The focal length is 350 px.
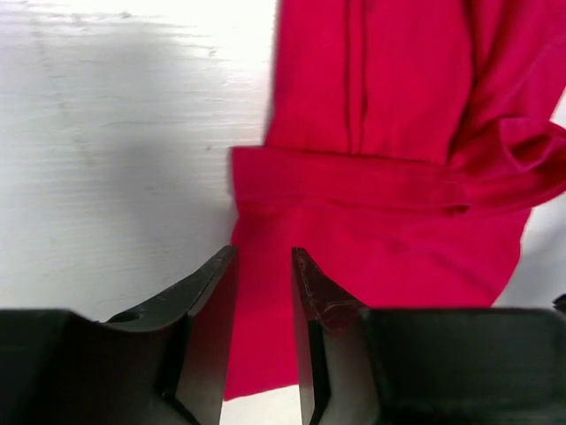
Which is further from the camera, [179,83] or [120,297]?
[120,297]

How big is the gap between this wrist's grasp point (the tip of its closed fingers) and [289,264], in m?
0.052

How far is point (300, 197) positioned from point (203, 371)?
4.40 inches

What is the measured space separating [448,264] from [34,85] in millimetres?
259

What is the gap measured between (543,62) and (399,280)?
0.159 meters

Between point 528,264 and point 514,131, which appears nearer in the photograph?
point 514,131

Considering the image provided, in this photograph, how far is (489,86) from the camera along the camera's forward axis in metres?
0.179

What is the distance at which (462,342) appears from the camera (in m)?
0.032

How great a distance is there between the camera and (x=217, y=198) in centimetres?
18.2

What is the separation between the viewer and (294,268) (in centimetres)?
11.8

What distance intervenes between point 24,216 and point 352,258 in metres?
0.171

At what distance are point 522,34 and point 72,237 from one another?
237mm

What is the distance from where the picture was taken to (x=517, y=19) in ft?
0.532

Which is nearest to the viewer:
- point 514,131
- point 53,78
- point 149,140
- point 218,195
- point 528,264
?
point 53,78

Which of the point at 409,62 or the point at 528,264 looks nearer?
the point at 409,62

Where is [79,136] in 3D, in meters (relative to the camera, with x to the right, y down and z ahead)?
(-0.084, -0.034, 0.146)

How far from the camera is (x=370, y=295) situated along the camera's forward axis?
0.235 meters

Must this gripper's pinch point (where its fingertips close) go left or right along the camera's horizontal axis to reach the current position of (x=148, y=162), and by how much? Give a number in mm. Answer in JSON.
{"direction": "left", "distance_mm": 54}

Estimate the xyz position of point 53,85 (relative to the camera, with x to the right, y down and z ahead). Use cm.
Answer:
(-8.8, -5.1, 13.5)

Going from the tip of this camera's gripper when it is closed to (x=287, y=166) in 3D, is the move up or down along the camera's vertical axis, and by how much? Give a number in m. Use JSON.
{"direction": "up", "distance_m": 0.042}

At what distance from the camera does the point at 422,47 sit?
171 millimetres

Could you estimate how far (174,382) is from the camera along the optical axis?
0.062 m

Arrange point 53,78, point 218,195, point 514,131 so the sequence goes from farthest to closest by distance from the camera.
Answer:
point 514,131, point 218,195, point 53,78

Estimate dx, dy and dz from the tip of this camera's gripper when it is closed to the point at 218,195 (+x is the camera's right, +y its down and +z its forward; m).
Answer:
(-0.025, -0.027, 0.032)

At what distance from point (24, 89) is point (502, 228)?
288 millimetres

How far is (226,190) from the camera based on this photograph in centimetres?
18.1

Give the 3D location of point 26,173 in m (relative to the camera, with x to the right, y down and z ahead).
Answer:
(-0.106, -0.018, 0.146)
